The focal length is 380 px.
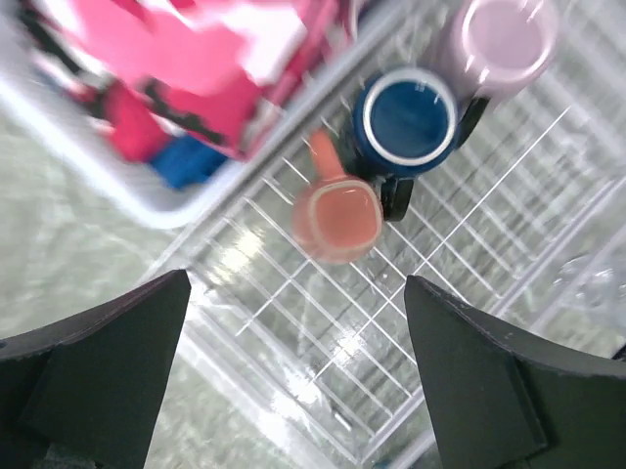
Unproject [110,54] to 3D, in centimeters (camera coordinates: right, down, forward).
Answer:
(-17.4, -15.8, 32.6)

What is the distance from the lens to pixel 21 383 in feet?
0.211

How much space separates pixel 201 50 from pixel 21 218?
27.0 cm

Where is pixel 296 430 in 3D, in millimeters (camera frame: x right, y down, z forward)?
(-16, 215, 422)

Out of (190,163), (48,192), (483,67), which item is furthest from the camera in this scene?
(48,192)

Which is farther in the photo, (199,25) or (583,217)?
(583,217)

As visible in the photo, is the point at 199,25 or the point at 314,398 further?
the point at 314,398

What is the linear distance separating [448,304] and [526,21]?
29.1cm

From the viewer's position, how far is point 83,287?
411 mm

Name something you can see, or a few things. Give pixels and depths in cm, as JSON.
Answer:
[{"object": "terracotta cup", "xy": [335, 220], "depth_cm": 27.2}, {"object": "navy cup", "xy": [406, 119], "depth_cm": 29.2}]

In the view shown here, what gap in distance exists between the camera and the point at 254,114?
0.971ft

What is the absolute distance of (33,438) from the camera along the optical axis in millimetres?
69

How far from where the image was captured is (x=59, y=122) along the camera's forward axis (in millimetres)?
309

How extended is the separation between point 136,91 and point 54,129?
0.239 feet

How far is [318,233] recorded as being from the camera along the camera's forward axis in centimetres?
27.2

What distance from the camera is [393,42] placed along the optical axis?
16.19 inches

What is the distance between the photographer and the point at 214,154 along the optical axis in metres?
0.326

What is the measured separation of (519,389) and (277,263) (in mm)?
359
